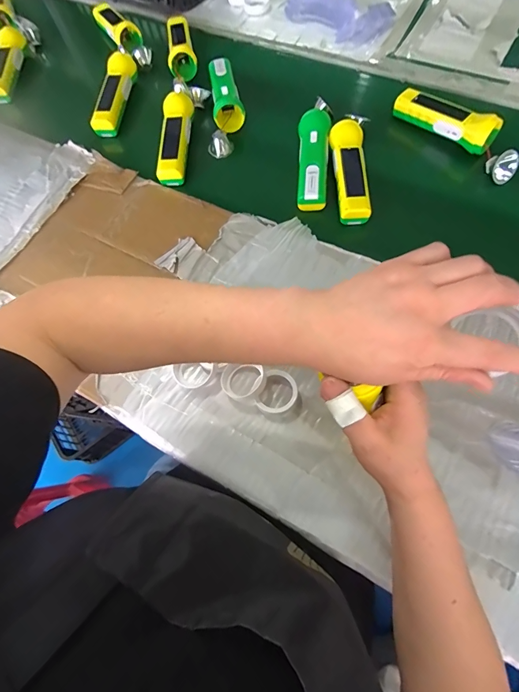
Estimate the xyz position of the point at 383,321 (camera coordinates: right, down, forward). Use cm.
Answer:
(7.8, -1.6, 22.1)

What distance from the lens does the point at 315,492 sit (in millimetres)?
378

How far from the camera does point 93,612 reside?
0.174 meters

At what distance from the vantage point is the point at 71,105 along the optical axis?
107.8cm

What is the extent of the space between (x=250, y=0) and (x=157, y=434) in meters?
0.914

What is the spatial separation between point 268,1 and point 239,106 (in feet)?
1.145

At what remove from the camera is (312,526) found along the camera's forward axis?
36.8 centimetres

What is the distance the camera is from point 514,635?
1.055ft

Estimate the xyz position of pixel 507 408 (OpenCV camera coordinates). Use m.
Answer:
(0.279, 0.070, 0.393)

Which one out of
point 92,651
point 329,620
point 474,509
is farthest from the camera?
point 474,509

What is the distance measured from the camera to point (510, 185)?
1.951 ft

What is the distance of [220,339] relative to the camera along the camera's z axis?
252mm

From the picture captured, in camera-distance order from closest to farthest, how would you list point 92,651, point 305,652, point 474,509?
point 92,651 < point 305,652 < point 474,509

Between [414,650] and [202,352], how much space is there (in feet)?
0.928

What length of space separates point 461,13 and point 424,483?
2.954ft

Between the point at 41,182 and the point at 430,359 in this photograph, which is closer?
the point at 430,359

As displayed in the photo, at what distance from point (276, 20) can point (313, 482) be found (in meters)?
0.901

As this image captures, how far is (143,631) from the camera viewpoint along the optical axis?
0.580 feet

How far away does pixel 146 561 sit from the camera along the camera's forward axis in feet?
0.684

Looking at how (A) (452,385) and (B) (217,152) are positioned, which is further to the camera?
(B) (217,152)

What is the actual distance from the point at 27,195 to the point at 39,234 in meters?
0.078

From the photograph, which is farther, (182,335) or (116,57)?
(116,57)

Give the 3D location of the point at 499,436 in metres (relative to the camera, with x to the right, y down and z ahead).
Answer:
(0.263, 0.099, 0.382)
